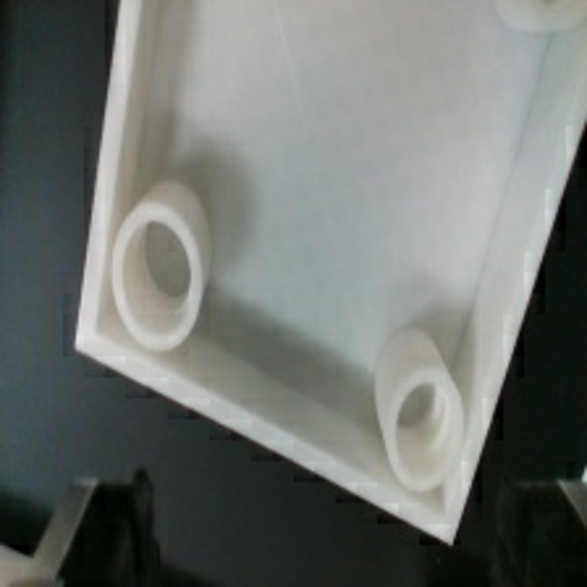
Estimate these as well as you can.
**How far away does the spot at (153,420) sit from the point where this was shot?
A. 9.1 cm B. 27.5 cm C. 13.2 cm D. 19.0 cm**
D

**Compute the depth of the spot at (27,260) in camera coordinates.
A. 10.4 cm B. 17.3 cm**
B

**Along the viewing direction, how far away is the spot at (210,163)?
A. 17.2 cm B. 4.1 cm C. 8.4 cm D. 2.0 cm**
A

**What distance is the spot at (93,66) from the camera at?
A. 16.3 cm B. 46.9 cm C. 33.0 cm D. 23.2 cm**
A

**Along the optical axis, what's the offset from the spot at (56,300) to the spot at (488,438)?
A. 4.2 cm B. 6.1 cm C. 2.9 cm D. 9.0 cm**
C

**Determine whether the spot at (391,334) is positioned at a distance of less than 10 cm from the camera.
A. No B. Yes**
A

